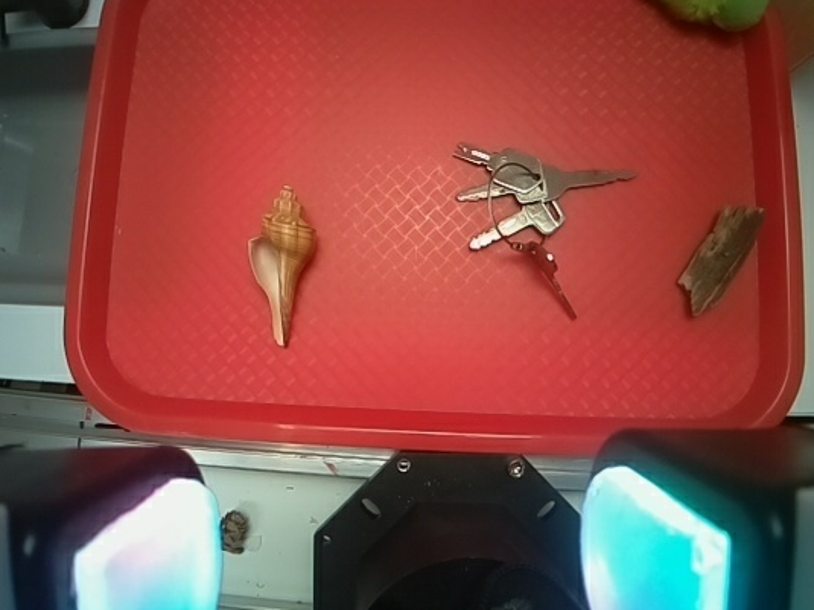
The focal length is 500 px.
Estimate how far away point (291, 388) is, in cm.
28.7
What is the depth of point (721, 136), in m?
0.284
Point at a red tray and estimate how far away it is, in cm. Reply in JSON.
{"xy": [376, 15], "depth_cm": 30.1}
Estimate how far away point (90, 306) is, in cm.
28.6
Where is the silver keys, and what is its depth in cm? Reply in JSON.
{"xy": [525, 198], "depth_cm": 28.6}
